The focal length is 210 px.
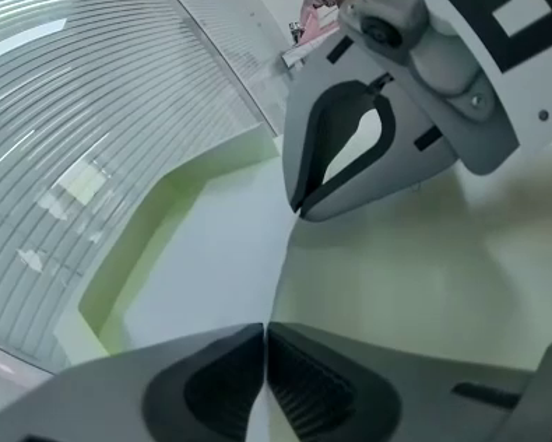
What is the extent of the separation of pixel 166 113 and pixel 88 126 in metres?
0.211

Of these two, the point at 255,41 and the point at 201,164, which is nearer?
the point at 201,164

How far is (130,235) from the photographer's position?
0.259 m

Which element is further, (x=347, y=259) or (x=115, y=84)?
(x=115, y=84)

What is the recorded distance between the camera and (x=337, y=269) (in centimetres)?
15.4

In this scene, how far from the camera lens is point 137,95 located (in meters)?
0.382

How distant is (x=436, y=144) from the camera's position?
8.5cm

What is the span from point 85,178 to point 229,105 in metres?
0.590

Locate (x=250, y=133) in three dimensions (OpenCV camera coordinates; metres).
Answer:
(-0.032, -0.114, 0.262)

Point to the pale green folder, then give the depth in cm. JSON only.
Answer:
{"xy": [116, 273], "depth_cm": 23.4}

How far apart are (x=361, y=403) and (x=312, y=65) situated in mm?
152

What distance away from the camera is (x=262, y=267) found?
18.1 cm

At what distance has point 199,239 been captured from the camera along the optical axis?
0.810 ft

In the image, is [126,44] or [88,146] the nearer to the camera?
[88,146]

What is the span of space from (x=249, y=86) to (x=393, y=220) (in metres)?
0.914

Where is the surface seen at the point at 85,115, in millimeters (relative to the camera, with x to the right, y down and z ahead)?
(-342, -195, 276)

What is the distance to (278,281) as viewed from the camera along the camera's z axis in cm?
16.4

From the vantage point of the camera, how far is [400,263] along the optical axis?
0.142 metres
